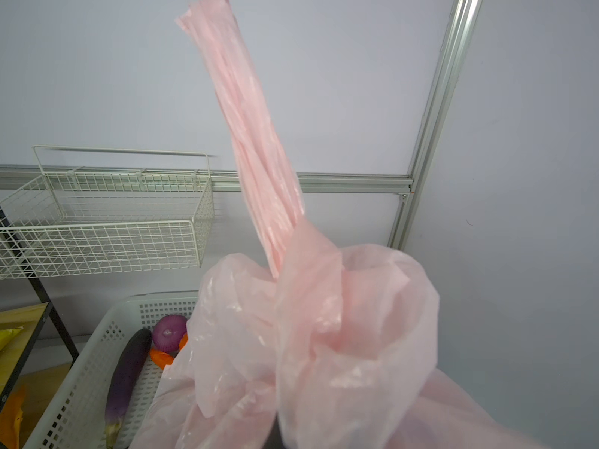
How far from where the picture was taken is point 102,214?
50.3 centimetres

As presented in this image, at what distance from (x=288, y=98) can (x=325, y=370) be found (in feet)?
1.502

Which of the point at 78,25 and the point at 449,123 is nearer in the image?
the point at 78,25

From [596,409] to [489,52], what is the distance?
47.4 cm

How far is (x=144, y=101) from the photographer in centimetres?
42.3

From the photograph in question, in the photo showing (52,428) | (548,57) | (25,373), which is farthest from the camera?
(25,373)

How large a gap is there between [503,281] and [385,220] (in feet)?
0.951

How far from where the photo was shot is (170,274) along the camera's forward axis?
0.620 m

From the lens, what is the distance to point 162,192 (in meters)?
0.503

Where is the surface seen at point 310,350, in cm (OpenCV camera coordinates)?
(0.4, 3.4, 7.4)

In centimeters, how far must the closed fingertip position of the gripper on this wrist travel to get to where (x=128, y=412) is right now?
60.4

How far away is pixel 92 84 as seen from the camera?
0.404 meters

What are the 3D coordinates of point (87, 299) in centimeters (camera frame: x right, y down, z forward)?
(-48.8, 16.2, 61.7)

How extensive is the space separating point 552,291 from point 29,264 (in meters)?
0.715

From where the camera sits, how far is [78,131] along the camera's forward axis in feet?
1.422

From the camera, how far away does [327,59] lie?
428 millimetres

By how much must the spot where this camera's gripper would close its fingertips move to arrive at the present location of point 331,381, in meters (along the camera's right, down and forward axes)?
(0.004, -0.009, -0.029)

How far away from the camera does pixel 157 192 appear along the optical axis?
502mm

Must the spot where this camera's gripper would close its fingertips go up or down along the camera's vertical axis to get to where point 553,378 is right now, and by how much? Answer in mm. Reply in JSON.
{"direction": "down", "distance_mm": 141}

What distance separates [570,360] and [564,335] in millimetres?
27

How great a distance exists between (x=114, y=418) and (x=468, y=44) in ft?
2.902

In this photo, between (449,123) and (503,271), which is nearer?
(503,271)

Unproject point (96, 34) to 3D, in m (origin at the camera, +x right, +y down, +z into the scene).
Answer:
(-0.292, -0.258, 0.374)

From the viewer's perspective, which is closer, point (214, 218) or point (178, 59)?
point (178, 59)

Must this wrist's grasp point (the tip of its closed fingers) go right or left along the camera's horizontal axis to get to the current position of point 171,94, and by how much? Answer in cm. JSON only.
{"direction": "left", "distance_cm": 21.4}

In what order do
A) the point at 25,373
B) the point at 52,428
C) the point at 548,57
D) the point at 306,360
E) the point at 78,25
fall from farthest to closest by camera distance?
the point at 25,373, the point at 52,428, the point at 78,25, the point at 548,57, the point at 306,360

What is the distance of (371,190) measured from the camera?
0.547 meters
